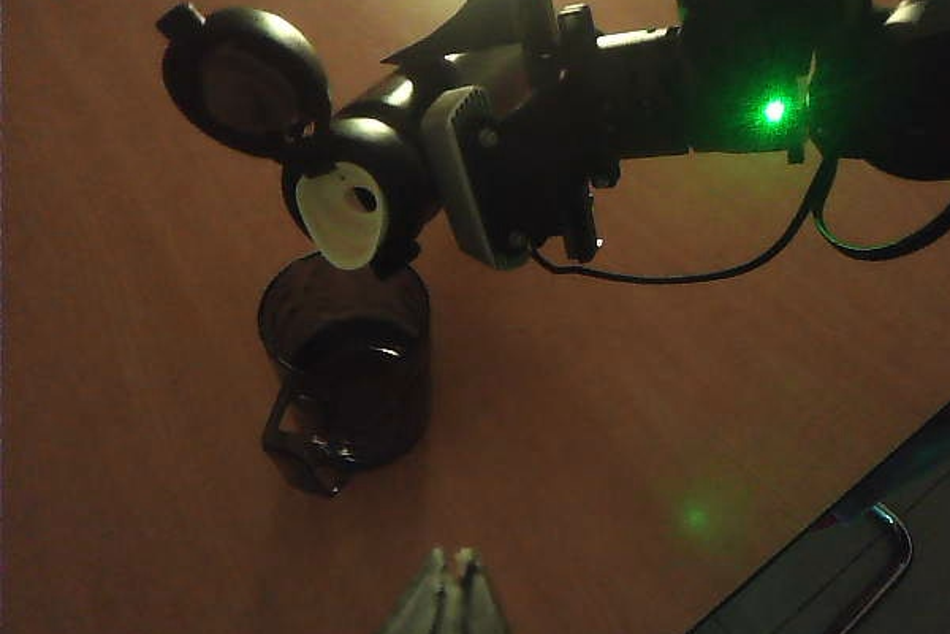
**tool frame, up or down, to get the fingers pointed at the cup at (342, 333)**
Shift down.

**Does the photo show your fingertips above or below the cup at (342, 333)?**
The fingertips appear below the cup at (342, 333) in the photo.

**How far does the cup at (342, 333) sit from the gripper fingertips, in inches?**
I estimate 12.1 in.

